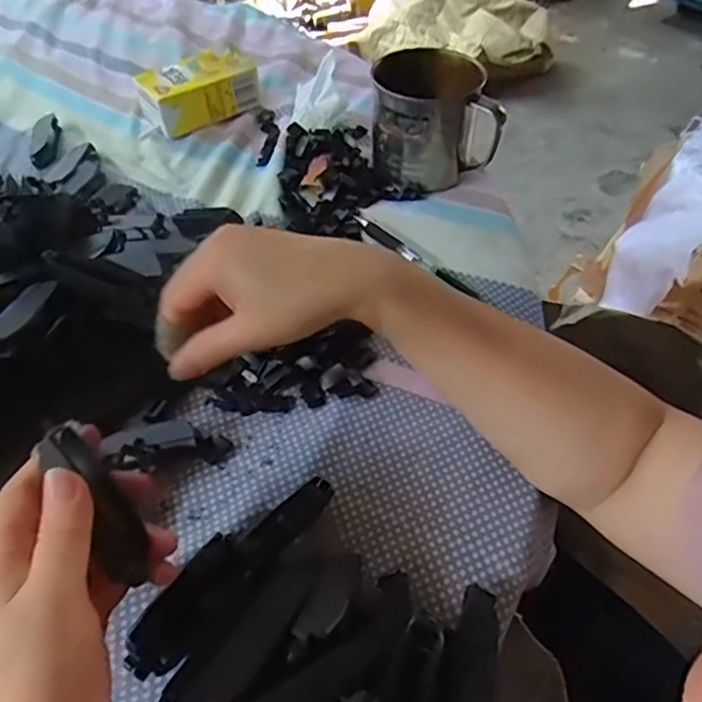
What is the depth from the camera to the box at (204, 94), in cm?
62.6
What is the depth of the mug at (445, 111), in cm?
53.7
